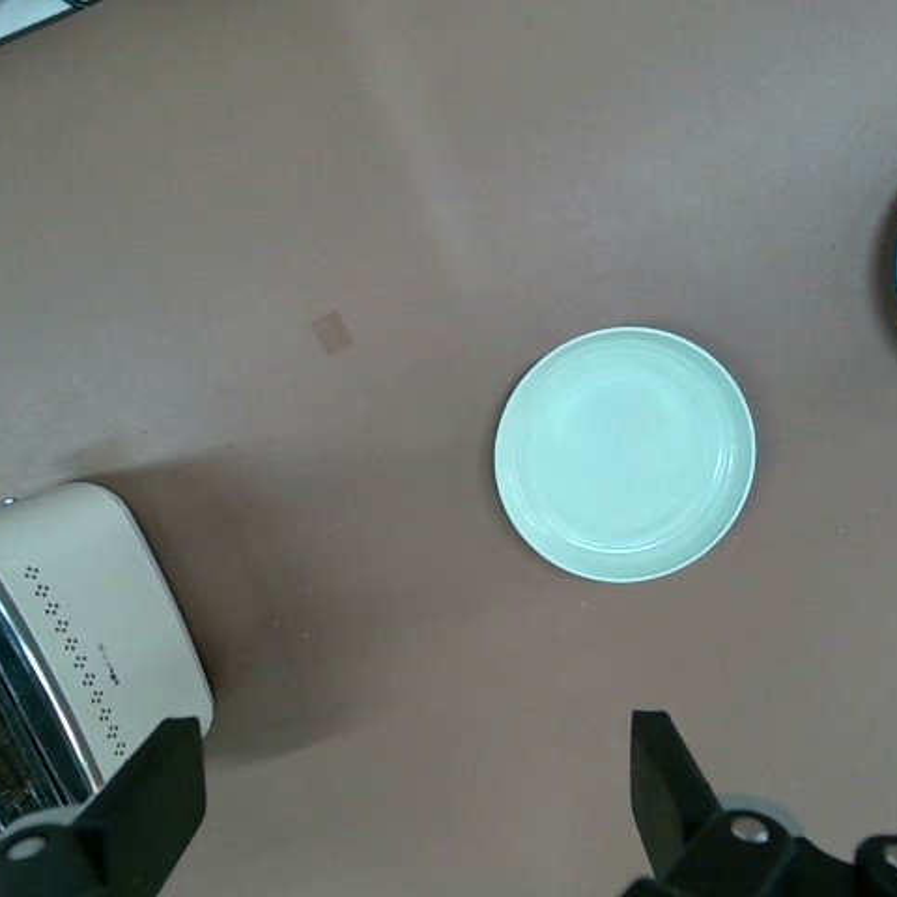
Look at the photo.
Relative to where the hand is now, is the mint-green plate near (626, 455) left or right?
right
What is the Euclidean distance from the gripper fingertips to the toaster near (88, 598)? No need to be exact.
421 mm
How far should I advance the hand so its fingertips are level with the mint-green plate near (626, 455)? No need to be exact.
410 mm
How big a vertical shift, in the tool frame, aims the gripper at the mint-green plate near (626, 455)? No need to be exact.
28 mm up
